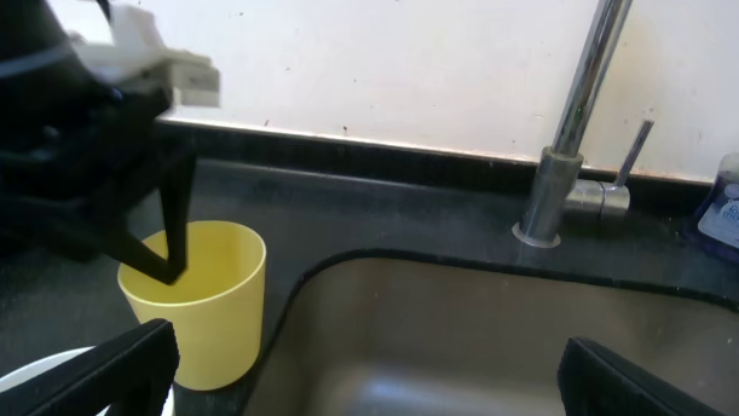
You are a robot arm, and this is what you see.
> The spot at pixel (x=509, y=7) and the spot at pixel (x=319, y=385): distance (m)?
0.391 metres
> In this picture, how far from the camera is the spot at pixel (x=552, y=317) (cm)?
35.3 centimetres
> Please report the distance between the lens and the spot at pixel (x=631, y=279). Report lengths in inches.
14.2 inches
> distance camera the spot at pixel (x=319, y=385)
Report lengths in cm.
27.9 centimetres
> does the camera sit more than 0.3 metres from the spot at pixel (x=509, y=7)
yes
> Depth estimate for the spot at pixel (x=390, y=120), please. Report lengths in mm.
469 millimetres
